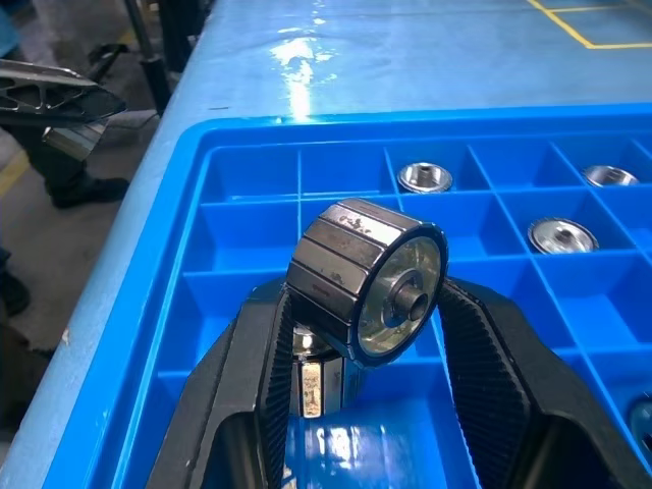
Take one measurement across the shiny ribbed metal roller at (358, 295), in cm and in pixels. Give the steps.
Real size ≈ 3.3 cm
Endpoints: (339, 349), (389, 210)
Size in the image = √((389 - 339)² + (349 - 210)²) = 148 px
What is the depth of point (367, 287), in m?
0.082
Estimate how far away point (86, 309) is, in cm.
21.2
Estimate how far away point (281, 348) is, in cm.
7.5
